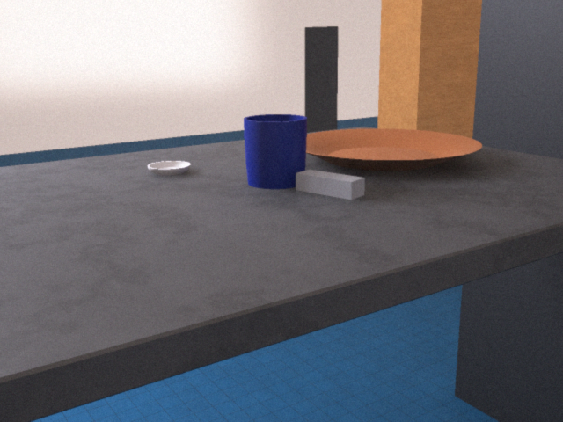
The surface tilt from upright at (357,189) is 0°.
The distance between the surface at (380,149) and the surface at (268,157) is 28.0 centimeters.
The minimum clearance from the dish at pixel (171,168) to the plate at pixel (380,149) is 13.4 centimeters.
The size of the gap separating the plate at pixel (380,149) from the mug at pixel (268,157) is 3.6 centimeters.
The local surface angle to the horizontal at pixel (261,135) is 89°.
